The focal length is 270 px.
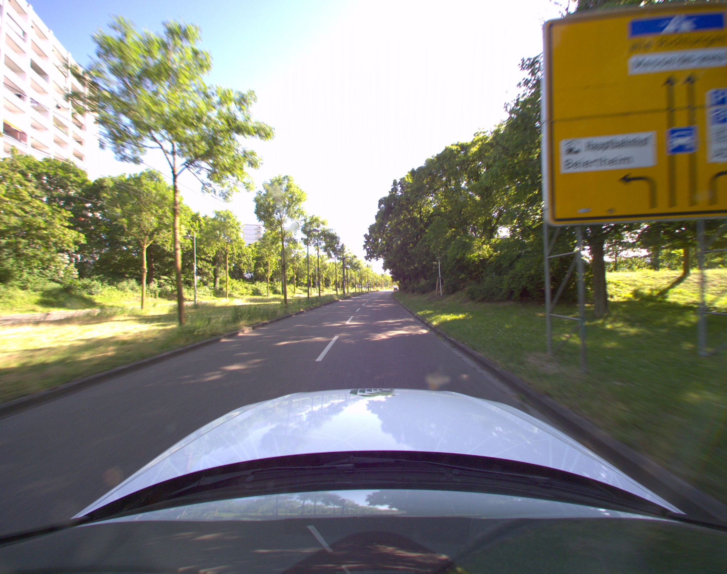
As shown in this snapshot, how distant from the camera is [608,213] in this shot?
3.89 m

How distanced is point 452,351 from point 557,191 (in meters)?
3.92

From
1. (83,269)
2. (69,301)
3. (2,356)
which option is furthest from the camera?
(83,269)

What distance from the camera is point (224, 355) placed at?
6.26m

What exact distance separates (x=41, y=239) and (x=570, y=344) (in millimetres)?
33388

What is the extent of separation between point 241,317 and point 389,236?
23.7 m

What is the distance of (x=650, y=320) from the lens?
7938mm

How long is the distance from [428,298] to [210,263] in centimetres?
4191

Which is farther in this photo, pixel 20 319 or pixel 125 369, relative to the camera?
pixel 20 319

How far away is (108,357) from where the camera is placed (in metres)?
5.26

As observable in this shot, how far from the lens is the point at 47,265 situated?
75.4 feet

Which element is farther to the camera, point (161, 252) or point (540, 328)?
point (161, 252)

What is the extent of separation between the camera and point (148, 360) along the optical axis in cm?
547

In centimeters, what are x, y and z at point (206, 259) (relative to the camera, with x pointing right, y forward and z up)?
(-2320, 3901, 373)

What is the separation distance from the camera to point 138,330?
968 centimetres

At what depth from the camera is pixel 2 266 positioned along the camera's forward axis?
838 inches

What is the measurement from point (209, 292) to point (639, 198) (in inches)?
1818

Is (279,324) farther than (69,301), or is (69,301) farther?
(69,301)

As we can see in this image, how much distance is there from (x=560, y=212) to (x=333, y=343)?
585 centimetres

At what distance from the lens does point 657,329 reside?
676 cm

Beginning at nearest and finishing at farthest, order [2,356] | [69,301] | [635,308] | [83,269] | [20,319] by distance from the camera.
1. [2,356]
2. [635,308]
3. [20,319]
4. [69,301]
5. [83,269]

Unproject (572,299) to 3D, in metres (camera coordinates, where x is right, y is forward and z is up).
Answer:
(9.43, 12.59, -0.65)

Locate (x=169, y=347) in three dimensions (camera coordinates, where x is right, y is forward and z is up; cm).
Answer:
(-472, 646, -146)
